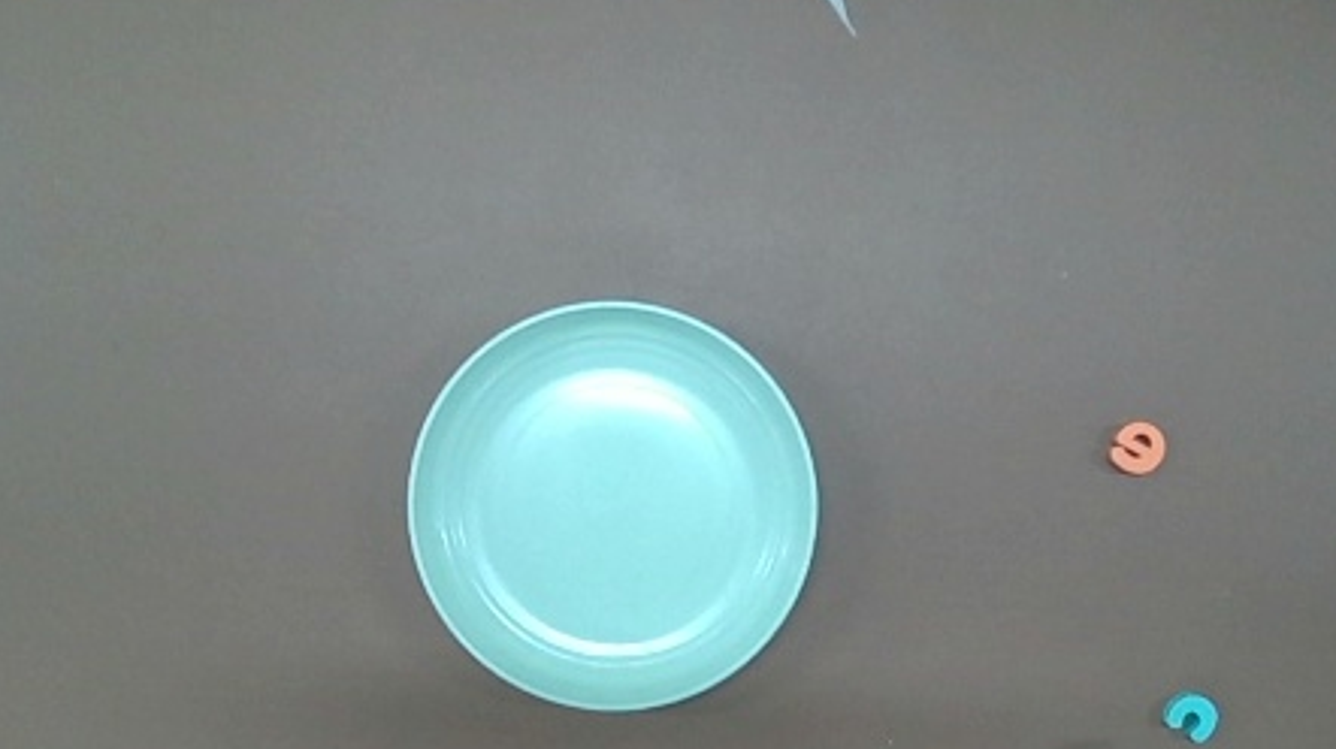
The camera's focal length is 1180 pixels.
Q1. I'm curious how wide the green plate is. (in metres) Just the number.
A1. 0.197

